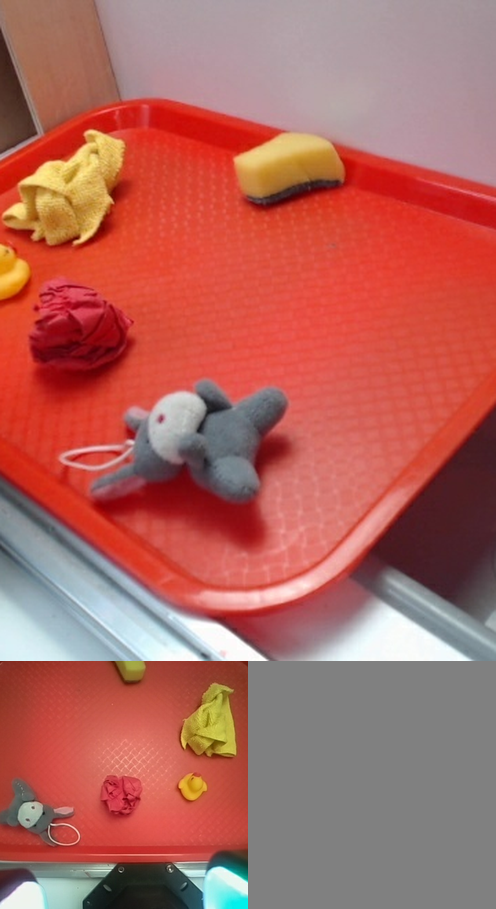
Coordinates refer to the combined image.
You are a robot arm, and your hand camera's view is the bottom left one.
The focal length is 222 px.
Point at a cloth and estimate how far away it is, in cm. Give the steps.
Location: (210, 723)
Edges: (208, 688), (208, 756)
Span in pixels = 756 - 688 = 68 px
True span ≈ 8.4 cm
Depth = focal length * true span / span in pixels = 222 * 8.4 / 68 = 27.4 cm
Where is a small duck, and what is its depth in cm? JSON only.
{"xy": [191, 786], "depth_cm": 27.2}
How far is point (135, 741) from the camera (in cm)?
29.1
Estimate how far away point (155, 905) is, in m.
0.208
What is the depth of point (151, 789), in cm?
28.7
